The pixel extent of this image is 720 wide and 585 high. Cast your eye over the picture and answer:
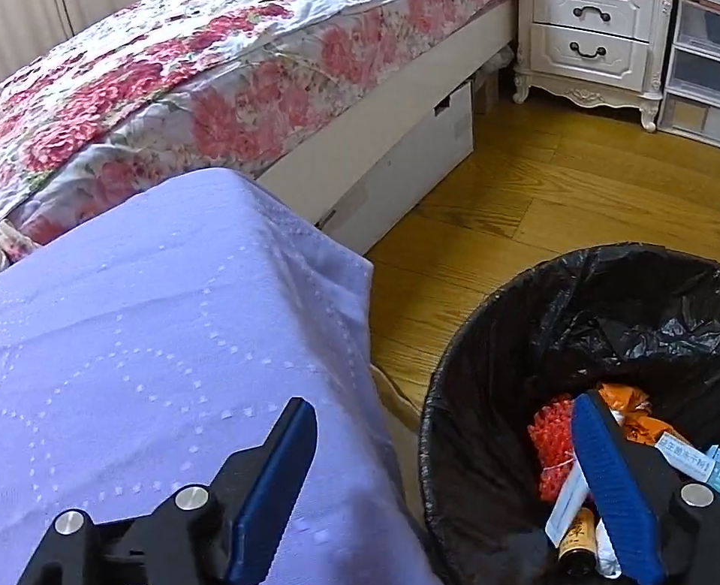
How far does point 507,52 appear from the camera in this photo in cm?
136.8

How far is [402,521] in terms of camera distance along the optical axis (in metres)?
0.13

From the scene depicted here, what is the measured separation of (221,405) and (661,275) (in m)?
0.28

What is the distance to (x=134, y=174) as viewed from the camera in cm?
50.2

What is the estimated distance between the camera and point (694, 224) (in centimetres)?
98.9

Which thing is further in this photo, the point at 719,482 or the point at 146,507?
the point at 719,482

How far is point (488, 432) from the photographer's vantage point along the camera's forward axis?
0.26 meters

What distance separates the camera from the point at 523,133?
139.2 cm

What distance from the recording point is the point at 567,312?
27.3 centimetres

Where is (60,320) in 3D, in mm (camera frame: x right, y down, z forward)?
(-169, 15, 217)

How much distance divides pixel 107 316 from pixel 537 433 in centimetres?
26.4

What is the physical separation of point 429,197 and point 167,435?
1160mm

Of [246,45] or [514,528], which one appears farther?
[246,45]

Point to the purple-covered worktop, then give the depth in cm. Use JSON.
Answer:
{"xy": [99, 348], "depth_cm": 19.5}

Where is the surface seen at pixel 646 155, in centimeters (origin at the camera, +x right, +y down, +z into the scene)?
(90.0, -44.5, 121.7)

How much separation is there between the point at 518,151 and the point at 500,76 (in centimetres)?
41.9

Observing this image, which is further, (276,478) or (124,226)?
(124,226)

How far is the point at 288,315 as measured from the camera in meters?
0.19

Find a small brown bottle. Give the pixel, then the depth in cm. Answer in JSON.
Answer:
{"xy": [576, 543], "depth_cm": 22.2}
